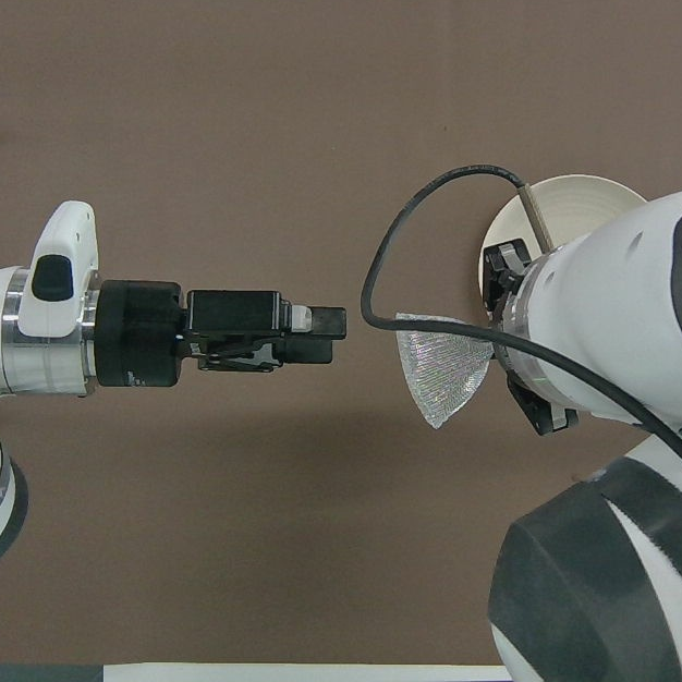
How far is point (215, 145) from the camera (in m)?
0.881
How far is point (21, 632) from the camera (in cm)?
80.8
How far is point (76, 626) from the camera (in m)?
0.808
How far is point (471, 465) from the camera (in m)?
0.839
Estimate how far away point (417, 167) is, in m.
0.877
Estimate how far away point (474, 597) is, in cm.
81.7
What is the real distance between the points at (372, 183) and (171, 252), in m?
0.245
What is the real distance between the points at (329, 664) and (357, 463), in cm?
21.6
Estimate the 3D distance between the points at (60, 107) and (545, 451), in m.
0.692
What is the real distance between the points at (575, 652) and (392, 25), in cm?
78.3
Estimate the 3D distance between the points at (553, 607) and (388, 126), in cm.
70.2
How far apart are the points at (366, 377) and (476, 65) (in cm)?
38.9
